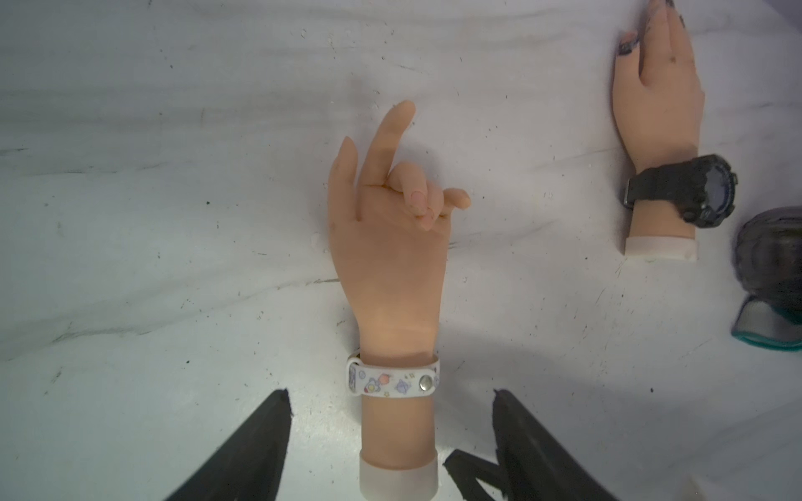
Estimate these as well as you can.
**Question:** Sliding the white patterned watch at (371, 381) straight sideways in the image until it meets the black watch at (697, 183), which direction would it travel: right or left? Format: JSON
**Answer:** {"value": "right"}

**Question:** Were the black watch at (697, 183) swapped with the white patterned watch at (371, 381), would the black watch at (697, 183) move toward the right side of the frame? Format: JSON
**Answer:** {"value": "no"}

